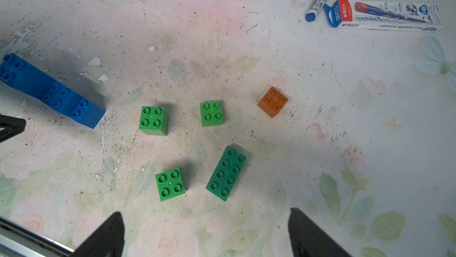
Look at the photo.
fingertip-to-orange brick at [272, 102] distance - 224 mm
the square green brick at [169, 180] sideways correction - 43 mm to the left
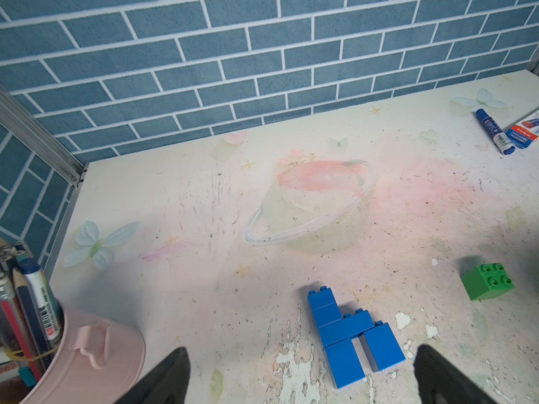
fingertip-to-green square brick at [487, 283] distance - 291 mm
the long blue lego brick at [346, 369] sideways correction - 48 mm to the right
